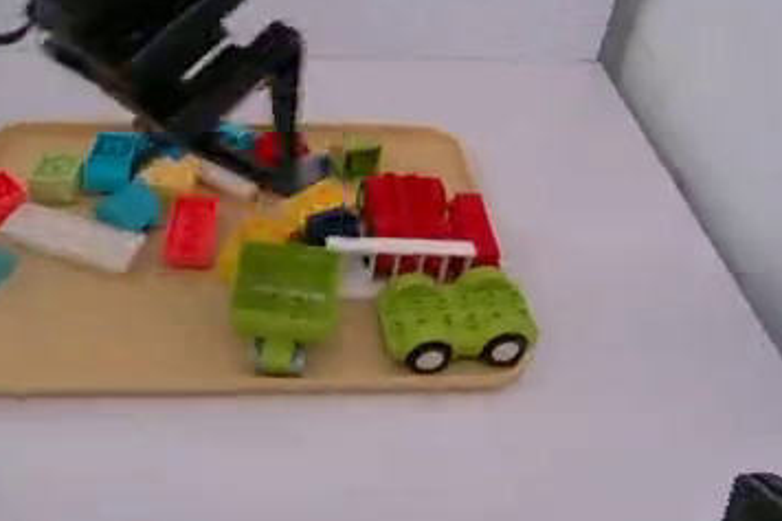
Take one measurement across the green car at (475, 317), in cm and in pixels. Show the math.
Real span ~ 9.4 cm
Endpoints: (380, 326), (531, 313)
Apparent span = sqrt((531 - 380)**2 + (326 - 313)**2) = 152 px
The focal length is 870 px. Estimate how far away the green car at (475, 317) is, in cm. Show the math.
Depth = focal length * real span / apparent span = 870 * 9.4 / 152 = 53.8 cm
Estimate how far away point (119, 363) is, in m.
0.522
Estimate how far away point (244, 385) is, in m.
0.509
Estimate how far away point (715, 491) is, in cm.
48.3
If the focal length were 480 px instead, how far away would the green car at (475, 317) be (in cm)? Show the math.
Depth = focal length * real span / apparent span = 480 * 9.4 / 152 = 29.7 cm
